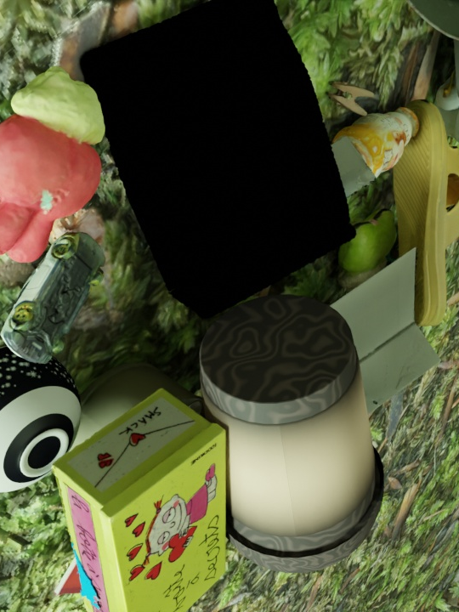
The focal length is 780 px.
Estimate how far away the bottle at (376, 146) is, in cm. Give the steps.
Endpoints: (410, 109), (366, 164)
Physical span ≈ 7.7 cm
Span in pixels = √((410 − 366)² + (164 − 109)²) = 70 px
Depth = focal length × physical span / span in pixels = 780 × 7.7 / 70 = 85.8 cm
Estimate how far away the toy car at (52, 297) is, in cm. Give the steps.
Endpoints: (89, 235), (18, 356)
Physical span ≈ 10.8 cm
Span in pixels = √((89 − 18)² + (356 − 235)²) = 140 px
Depth = focal length × physical span / span in pixels = 780 × 10.8 / 140 = 60.2 cm
